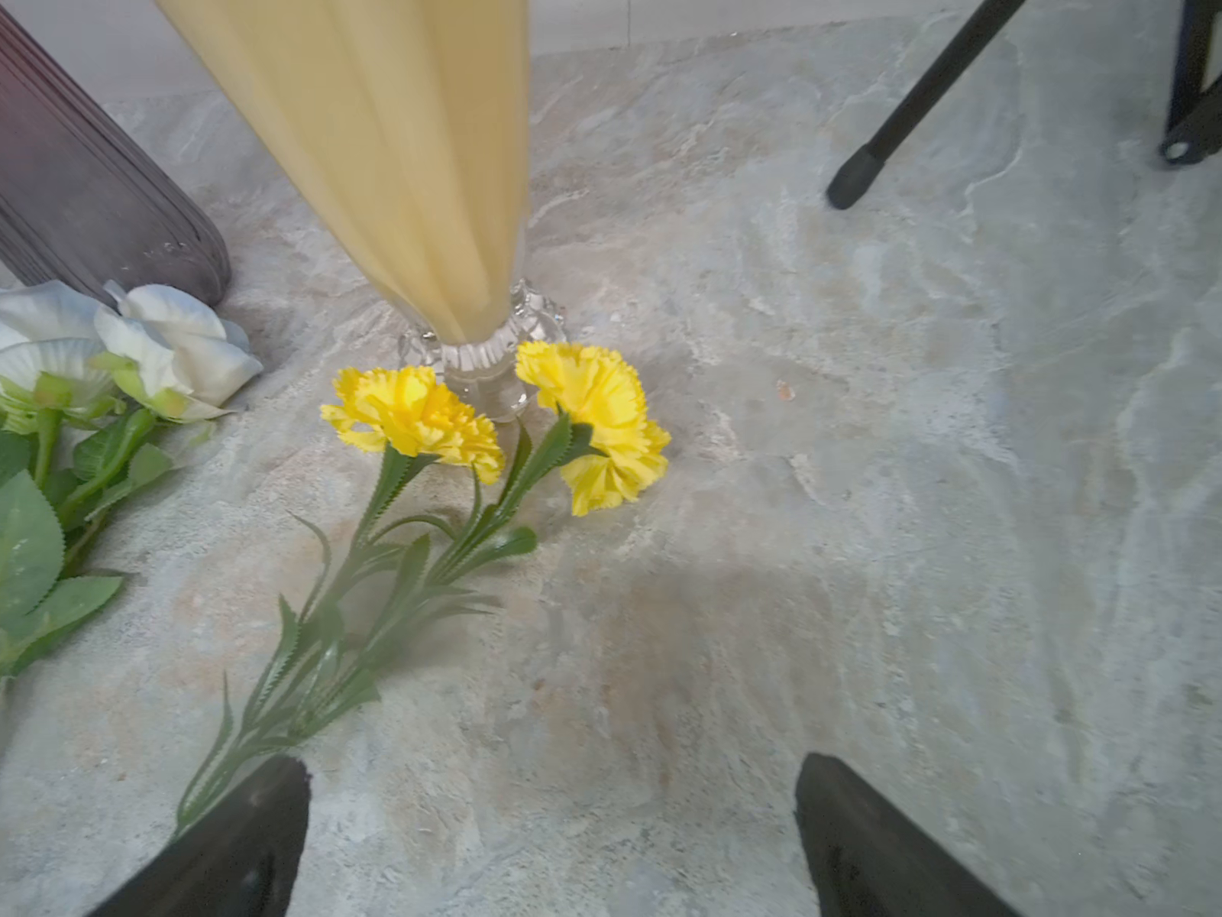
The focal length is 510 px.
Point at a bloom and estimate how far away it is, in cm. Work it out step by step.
Position in the image: (410, 409)
Opposite edges: (337, 393), (495, 436)
Span in the image = sqrt((495 - 337)^2 + (436 - 393)^2) = 164 px
Actual span ≈ 6.5 cm
Distance = focal length * actual span / span in the image = 510 * 6.5 / 164 = 20.2 cm
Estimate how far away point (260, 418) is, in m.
0.289
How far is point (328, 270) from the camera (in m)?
0.334
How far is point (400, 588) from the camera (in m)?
0.231
